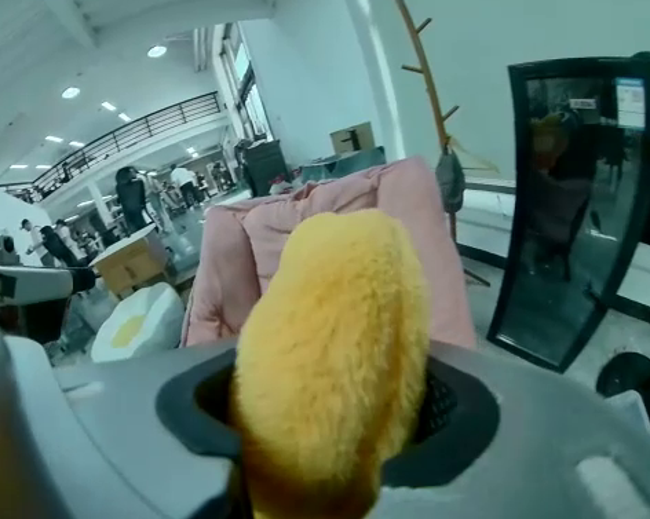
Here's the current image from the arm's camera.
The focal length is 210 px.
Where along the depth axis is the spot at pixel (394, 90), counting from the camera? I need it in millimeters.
Close to 1198 millimeters.
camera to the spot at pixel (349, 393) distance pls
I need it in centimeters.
Maybe 7.0 centimeters.
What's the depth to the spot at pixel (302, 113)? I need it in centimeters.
202.4 centimeters or so.
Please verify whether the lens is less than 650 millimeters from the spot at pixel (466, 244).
no
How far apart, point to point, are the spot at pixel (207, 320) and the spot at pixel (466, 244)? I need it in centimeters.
Roughly 145.8 centimeters in a straight line.
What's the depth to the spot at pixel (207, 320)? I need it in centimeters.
Approximately 48.4 centimeters.
